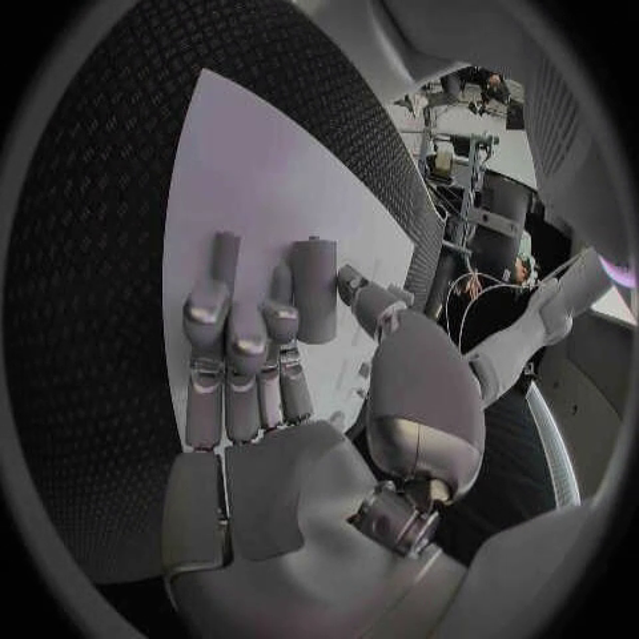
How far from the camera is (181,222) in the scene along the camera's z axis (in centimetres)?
7.6

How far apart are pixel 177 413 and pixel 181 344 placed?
0.049m

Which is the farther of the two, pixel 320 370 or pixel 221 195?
pixel 320 370

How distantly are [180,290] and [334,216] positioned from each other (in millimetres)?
131

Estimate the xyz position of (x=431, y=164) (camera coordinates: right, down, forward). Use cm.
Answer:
(82.4, -87.0, 91.7)

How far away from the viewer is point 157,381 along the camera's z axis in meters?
0.091

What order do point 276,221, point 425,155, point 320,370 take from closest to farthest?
point 276,221 → point 320,370 → point 425,155

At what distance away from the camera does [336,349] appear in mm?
227

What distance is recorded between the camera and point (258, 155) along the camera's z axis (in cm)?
9.1

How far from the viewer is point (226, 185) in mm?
86

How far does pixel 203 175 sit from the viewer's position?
7.5 cm

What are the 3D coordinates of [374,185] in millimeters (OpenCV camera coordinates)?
(69, -122, 177)

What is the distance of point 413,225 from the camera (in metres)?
0.295

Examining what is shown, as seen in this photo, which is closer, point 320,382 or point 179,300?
point 179,300

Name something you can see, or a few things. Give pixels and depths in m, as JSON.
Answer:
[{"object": "slimmer grey peg", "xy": [224, 254], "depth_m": 0.087}]

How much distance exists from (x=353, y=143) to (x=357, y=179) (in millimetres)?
29

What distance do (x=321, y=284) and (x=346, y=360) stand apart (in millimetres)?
159

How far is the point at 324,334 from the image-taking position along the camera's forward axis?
13.3 centimetres
